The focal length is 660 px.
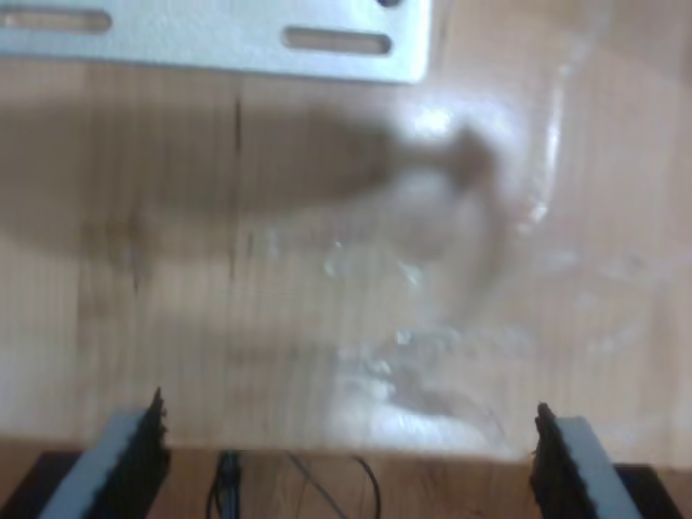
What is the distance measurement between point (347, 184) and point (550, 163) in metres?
0.061

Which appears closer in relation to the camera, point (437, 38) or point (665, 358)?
point (437, 38)

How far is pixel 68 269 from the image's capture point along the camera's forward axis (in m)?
0.188

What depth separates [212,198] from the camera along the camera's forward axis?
0.188 m

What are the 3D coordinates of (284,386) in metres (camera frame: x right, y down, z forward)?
(-0.021, 0.039, 0.200)

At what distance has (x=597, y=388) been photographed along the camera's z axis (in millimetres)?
211

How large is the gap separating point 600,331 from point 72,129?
0.167 m

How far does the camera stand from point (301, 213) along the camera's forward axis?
19.2 centimetres

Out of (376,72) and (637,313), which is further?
(637,313)

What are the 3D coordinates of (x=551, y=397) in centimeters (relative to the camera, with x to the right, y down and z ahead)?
(6.3, 4.5, 21.0)

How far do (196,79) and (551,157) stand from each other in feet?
0.345

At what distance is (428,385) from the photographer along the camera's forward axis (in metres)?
0.205

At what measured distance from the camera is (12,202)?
0.184 meters

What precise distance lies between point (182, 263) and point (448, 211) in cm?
7.9

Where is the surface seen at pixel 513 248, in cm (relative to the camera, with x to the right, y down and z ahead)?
(4.8, -0.3, 20.0)

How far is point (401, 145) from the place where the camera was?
7.55 inches

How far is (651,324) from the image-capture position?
0.209 meters

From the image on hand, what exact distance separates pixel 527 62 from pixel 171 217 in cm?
11.2

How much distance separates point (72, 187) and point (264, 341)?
69 millimetres

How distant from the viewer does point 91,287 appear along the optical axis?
18.9cm

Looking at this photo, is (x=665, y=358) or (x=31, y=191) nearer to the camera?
(x=31, y=191)
